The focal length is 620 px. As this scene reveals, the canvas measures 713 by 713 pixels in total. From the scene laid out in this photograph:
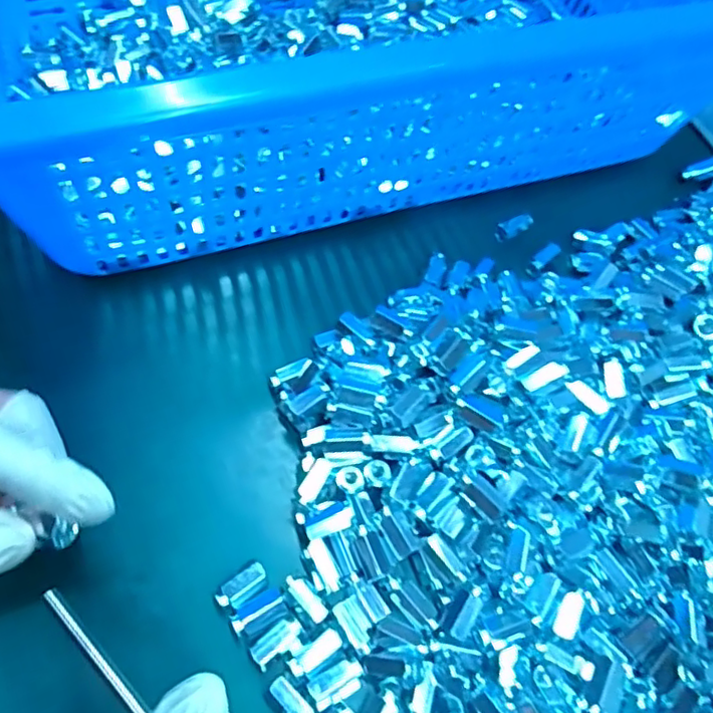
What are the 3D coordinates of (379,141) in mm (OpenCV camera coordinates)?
(10, -97, 279)

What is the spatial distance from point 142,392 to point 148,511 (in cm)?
9.2

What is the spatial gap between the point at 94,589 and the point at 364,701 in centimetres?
11.4

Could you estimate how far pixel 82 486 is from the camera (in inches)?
8.02

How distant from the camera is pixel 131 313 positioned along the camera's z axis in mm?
323

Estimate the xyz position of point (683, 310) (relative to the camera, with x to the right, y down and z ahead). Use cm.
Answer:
(16.7, -2.3, 31.5)

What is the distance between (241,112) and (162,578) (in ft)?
0.600

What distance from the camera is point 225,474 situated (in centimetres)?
28.0

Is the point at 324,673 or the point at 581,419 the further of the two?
the point at 581,419

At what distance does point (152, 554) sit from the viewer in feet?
0.840

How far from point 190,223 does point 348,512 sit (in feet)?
0.496

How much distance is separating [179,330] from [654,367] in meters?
0.247

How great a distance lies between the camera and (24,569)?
0.248 meters

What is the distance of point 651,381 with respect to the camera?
295 mm

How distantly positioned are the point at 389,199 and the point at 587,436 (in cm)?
15.9

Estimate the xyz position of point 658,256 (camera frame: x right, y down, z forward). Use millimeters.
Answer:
(167, -55, 341)

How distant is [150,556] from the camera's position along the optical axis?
0.839 feet

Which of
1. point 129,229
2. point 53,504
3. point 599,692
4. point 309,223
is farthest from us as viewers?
point 309,223

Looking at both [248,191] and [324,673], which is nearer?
[324,673]

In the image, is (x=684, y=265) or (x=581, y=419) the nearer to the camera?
(x=581, y=419)

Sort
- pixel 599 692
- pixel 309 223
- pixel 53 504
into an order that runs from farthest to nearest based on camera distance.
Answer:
pixel 309 223
pixel 599 692
pixel 53 504

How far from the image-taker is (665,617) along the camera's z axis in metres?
0.242

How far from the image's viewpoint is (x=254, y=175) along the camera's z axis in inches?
10.59
